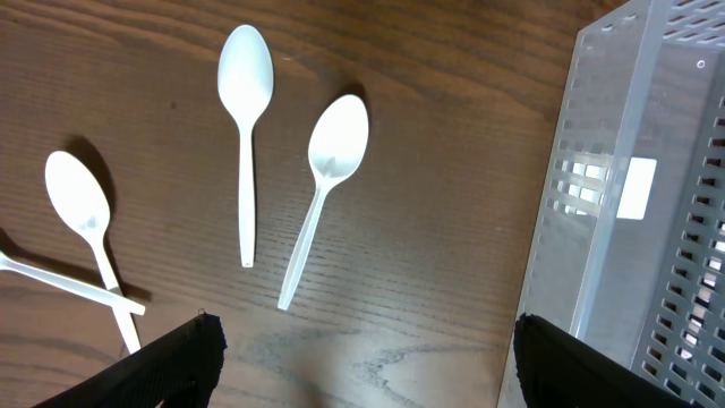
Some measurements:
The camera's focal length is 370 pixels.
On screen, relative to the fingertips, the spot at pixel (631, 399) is lower.
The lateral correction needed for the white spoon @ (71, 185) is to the left.
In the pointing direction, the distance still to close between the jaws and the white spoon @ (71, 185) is 16.0 cm.
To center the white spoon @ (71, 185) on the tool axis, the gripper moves 20.2 cm left and 2.6 cm down.
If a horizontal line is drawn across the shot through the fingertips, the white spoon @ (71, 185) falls above it.
